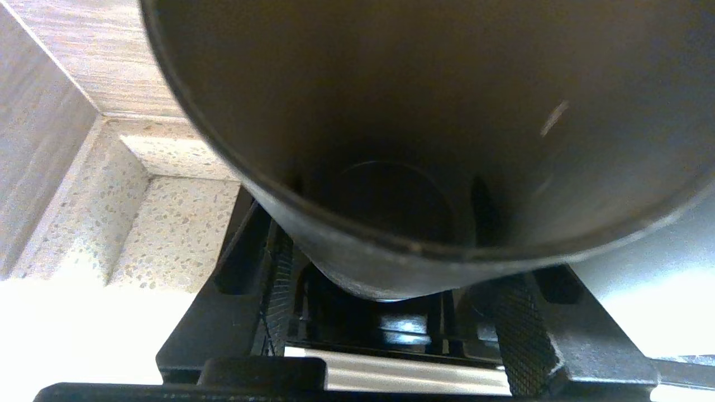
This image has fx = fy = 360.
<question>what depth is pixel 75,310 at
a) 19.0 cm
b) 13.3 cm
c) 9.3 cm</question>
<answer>a</answer>
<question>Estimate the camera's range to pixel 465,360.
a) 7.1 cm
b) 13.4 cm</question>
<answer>b</answer>
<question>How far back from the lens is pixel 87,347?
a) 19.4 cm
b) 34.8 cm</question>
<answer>a</answer>
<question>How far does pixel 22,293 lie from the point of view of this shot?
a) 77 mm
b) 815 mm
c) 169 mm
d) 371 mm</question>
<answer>c</answer>
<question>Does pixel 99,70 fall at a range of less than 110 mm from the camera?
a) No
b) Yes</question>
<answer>a</answer>
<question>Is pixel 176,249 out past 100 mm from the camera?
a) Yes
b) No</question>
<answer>a</answer>
